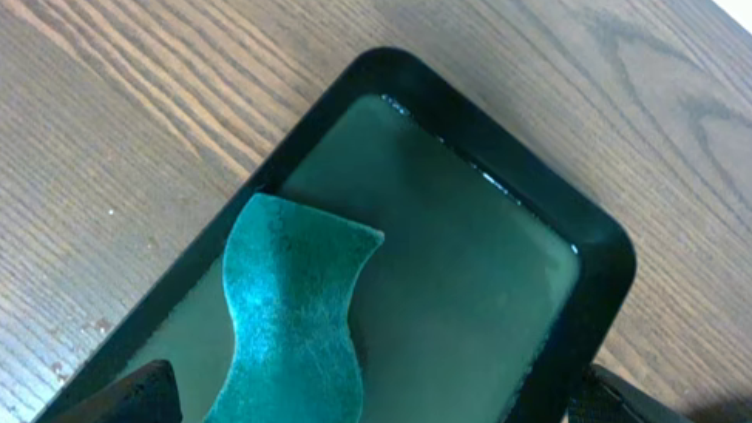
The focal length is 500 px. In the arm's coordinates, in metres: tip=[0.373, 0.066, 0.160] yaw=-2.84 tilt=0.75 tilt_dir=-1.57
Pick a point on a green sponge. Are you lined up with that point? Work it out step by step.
Green sponge: pixel (287, 337)
Going straight down, the gripper lands at: (294, 361)
Gap right in the image ≈ -0.004 m
Gap up in the image ≈ 0.010 m
Image right, in the arm's axes = (cos(yaw), sin(yaw)) = (cos(-2.84), sin(-2.84)) = (-0.955, -0.297)
Image up, in the arm's axes = (-sin(yaw), cos(yaw)) = (0.297, -0.955)
Move = gap right * image right + gap up * image up = -0.004 * (-0.955, -0.297) + 0.010 * (0.297, -0.955) = (0.007, -0.008) m
Goal = tip + move = (0.373, 0.066) + (0.007, -0.008) = (0.380, 0.058) m
Distance to move = sqrt(0.007^2 + (-0.008)^2) = 0.011 m
Lined up (within 0.02 m)? 0.011 < 0.02, so yes
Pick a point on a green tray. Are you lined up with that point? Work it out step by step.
Green tray: pixel (496, 260)
Going straight down, the gripper lands at: (294, 361)
Gap right in the image ≈ 0.114 m
Gap up in the image ≈ 0.054 m
Image right, in the arm's axes = (cos(yaw), sin(yaw)) = (cos(-2.84), sin(-2.84)) = (-0.955, -0.297)
Image up, in the arm's axes = (-sin(yaw), cos(yaw)) = (0.297, -0.955)
Move = gap right * image right + gap up * image up = 0.114 * (-0.955, -0.297) + 0.054 * (0.297, -0.955) = (-0.093, -0.085) m
Goal = tip + move = (0.373, 0.066) + (-0.093, -0.085) = (0.280, -0.019) m
Distance to move = sqrt((-0.093)^2 + (-0.085)^2) = 0.126 m
Lined up (within 0.02 m)? 0.126 >= 0.02, so no
